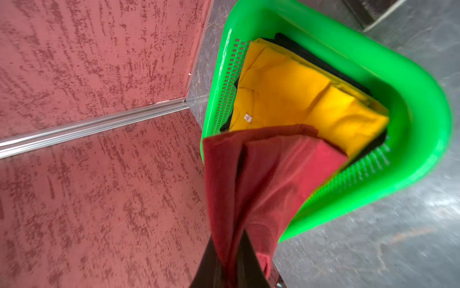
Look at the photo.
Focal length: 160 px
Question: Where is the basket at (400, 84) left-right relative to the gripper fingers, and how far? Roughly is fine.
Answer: 14 cm right.

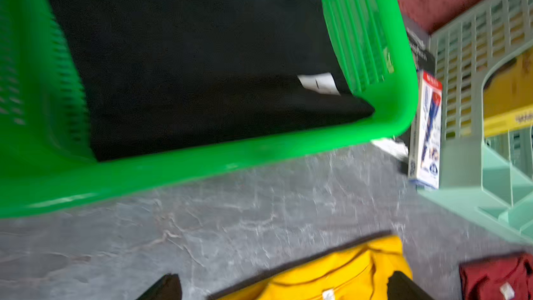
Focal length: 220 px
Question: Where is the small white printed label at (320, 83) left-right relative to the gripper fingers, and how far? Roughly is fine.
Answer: 5 cm right.

